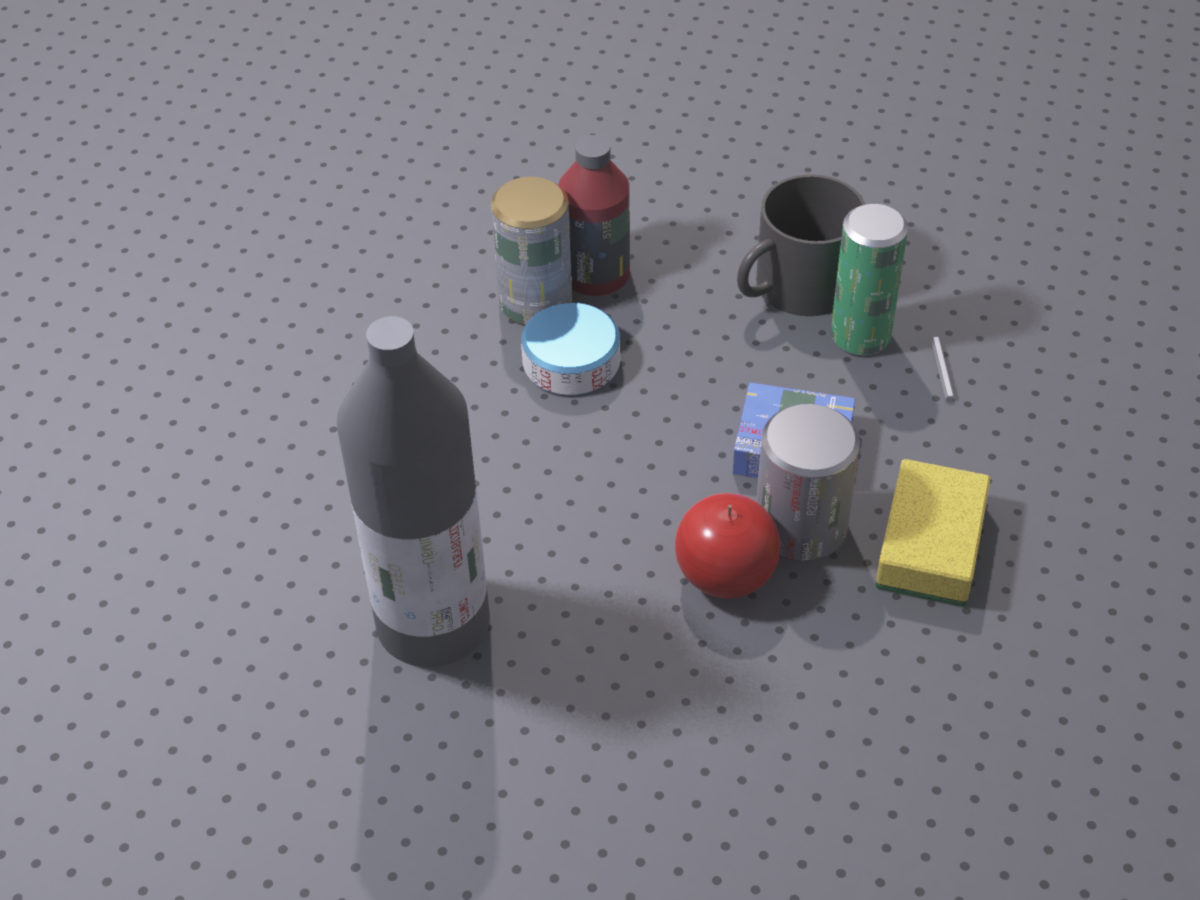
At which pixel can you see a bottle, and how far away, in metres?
(597,219), 1.510 metres

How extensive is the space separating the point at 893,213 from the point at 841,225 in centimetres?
13.3

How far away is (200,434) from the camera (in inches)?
58.05

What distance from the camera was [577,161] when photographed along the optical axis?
1492 mm

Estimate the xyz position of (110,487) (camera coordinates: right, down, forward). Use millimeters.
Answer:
(-403, 31, 1437)

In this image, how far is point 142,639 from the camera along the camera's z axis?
133.6 centimetres

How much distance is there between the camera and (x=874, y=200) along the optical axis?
1.658 metres

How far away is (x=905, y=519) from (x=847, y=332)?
0.709 ft

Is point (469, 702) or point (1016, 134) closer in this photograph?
point (469, 702)

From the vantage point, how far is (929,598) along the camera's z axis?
52.99 inches

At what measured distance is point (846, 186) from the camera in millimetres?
1540

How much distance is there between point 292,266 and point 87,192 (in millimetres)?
237

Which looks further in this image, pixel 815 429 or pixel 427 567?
pixel 815 429

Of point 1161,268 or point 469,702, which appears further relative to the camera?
point 1161,268

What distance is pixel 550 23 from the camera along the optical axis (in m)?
1.855

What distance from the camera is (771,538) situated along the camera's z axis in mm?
1315

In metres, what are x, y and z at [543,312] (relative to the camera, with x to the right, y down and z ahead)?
(-0.049, -0.119, 1.515)

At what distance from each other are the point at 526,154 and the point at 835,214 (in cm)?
32.6
